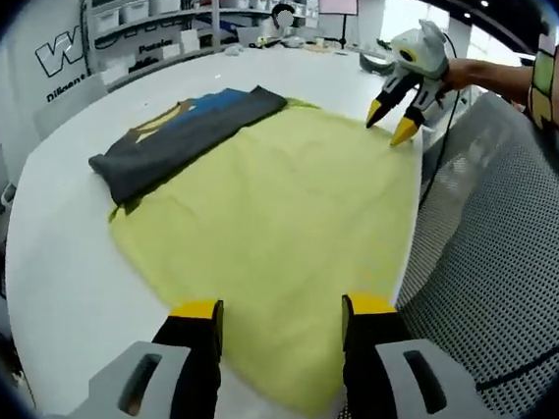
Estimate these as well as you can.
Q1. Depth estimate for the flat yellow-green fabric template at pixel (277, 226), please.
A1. 17.1 cm.

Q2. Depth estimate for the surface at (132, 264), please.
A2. 14.0 cm.

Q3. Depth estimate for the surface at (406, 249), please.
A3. 15.7 cm.

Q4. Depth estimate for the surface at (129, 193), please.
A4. 17.5 cm.

